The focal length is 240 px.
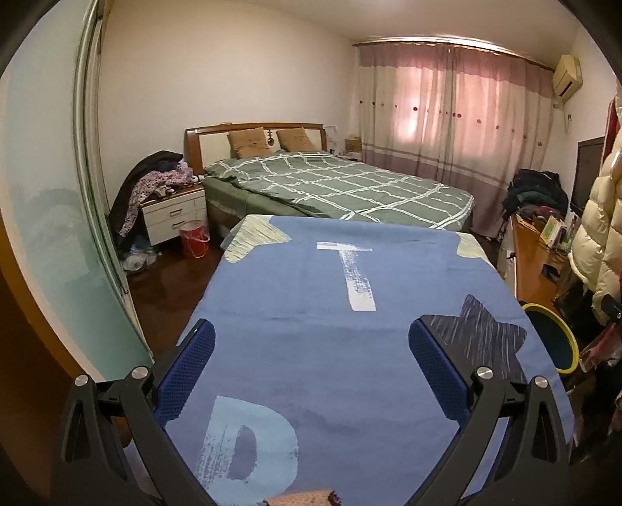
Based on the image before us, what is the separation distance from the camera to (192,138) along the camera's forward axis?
6.240 feet

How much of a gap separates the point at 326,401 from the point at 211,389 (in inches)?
5.10

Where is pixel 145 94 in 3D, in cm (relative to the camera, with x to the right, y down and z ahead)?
(-148.7, -147.9, 142.1)

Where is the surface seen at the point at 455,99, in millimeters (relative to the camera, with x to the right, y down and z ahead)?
(1903, -2023, 2152)

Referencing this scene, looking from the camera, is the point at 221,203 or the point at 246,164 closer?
the point at 221,203

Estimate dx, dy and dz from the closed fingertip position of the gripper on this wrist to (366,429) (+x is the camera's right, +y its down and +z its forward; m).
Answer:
(0.060, 0.142, 0.062)

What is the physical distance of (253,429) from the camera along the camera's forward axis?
190 mm

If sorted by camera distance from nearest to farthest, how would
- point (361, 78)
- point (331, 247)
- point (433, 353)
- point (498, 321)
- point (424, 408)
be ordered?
point (433, 353) < point (424, 408) < point (498, 321) < point (331, 247) < point (361, 78)

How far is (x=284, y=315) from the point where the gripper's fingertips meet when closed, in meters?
0.216

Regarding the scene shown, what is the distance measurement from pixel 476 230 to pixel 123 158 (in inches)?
157.30

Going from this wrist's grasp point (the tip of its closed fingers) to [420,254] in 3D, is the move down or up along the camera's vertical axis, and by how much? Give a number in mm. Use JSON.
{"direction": "up", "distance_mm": 40}

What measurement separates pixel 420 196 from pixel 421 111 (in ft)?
6.302

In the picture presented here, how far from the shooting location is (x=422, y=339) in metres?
0.094

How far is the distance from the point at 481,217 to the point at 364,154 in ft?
6.505

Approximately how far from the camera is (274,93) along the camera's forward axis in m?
2.351

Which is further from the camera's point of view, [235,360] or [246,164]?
[246,164]

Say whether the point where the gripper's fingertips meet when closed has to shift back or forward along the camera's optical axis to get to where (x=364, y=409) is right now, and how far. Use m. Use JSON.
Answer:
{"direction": "forward", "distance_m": 0.084}

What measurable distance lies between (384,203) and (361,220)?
0.386m

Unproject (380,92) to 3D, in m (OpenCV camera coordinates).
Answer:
(1.075, -2.433, 2.835)

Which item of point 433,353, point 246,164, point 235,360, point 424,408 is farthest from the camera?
point 246,164

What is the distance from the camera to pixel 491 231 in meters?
2.368

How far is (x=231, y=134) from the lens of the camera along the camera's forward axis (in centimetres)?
212.5

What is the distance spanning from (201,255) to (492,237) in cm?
327.2

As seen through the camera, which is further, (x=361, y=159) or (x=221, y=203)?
(x=361, y=159)

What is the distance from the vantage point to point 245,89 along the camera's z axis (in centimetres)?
209.9

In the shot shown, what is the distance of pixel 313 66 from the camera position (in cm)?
250.8

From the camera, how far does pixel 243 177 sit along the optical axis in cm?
183.0
